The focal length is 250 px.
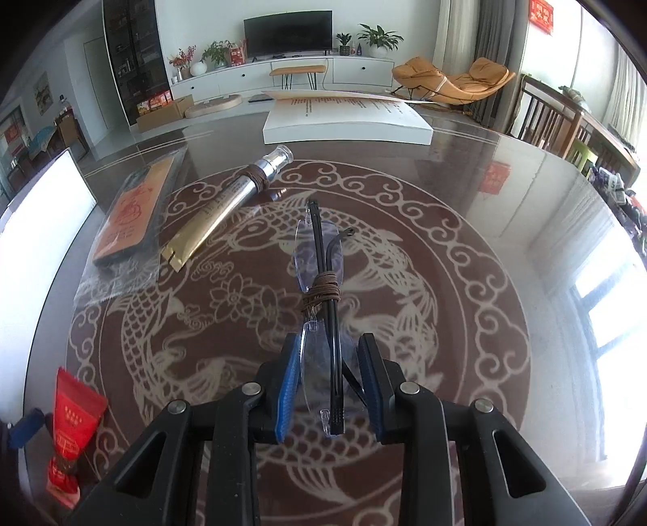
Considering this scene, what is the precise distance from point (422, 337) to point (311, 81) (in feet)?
8.648

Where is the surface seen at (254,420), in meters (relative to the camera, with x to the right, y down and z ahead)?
(-0.021, 0.042, 0.063)

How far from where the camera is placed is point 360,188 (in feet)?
0.673

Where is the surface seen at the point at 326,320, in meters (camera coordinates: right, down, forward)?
(0.000, 0.020, 0.117)

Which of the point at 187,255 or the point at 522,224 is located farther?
the point at 522,224

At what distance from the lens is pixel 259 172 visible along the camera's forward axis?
7.35 inches

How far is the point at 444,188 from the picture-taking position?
21.0 centimetres

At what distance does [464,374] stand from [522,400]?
0.049 m

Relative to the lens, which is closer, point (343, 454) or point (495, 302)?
point (343, 454)

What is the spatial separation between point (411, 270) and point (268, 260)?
0.094 meters

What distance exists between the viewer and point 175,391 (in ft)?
0.367

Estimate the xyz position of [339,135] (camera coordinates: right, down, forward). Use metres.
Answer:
(0.014, -0.165, 0.257)

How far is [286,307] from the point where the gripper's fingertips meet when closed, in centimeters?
3.4

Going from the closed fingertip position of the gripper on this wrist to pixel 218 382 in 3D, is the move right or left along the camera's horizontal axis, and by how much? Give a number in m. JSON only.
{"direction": "left", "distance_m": 0.059}

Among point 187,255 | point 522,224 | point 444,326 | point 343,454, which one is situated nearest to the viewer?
point 343,454

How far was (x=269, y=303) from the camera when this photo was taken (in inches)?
5.68

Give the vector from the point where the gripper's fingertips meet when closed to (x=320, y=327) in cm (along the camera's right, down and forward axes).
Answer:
(-0.4, -1.1, -0.6)

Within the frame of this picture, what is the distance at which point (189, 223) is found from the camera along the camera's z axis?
17.3 cm

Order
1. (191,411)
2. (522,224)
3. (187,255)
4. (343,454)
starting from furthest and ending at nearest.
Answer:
(522,224) > (187,255) > (343,454) > (191,411)

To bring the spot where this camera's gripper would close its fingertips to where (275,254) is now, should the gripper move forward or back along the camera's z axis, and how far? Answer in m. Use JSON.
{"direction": "forward", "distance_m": 0.036}

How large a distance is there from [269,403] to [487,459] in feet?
0.215

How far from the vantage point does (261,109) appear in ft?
5.758

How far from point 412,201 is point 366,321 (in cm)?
11.8

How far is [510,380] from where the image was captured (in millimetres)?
111

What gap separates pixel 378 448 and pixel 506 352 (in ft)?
0.319

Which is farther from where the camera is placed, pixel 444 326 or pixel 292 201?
pixel 292 201

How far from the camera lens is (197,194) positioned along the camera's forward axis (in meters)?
0.211
